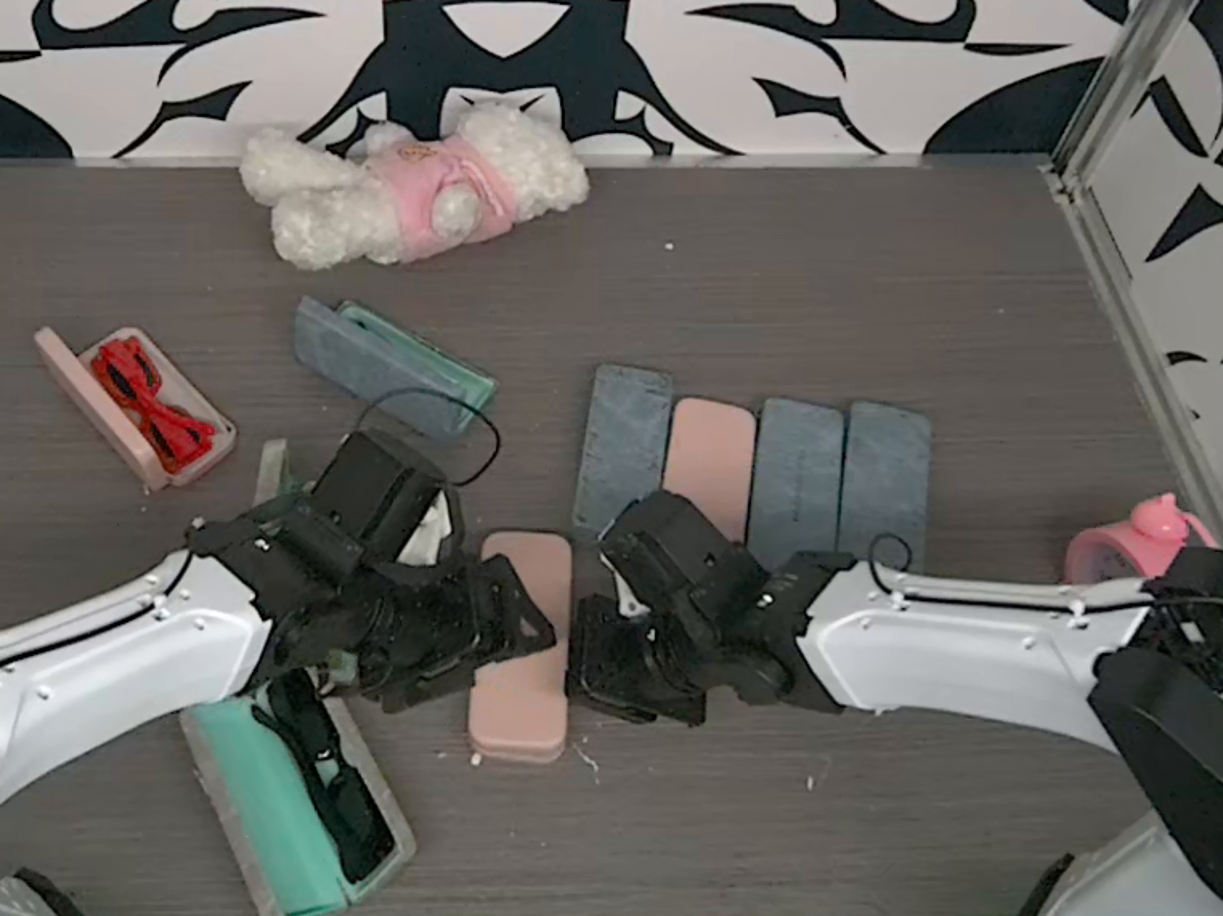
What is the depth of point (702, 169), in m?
1.255
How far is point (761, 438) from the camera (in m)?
0.994
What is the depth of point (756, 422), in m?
1.005
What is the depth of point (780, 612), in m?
0.671
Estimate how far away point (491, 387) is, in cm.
104.2
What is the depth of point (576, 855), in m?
0.822
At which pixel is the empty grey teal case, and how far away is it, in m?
(403, 372), 0.974 m
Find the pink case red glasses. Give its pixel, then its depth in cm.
(169, 432), 101.7 cm
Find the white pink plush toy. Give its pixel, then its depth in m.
(394, 194), 1.078 m
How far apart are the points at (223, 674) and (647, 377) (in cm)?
52.7
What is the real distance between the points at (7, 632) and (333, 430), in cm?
52.9
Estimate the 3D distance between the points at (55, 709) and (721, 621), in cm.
38.1
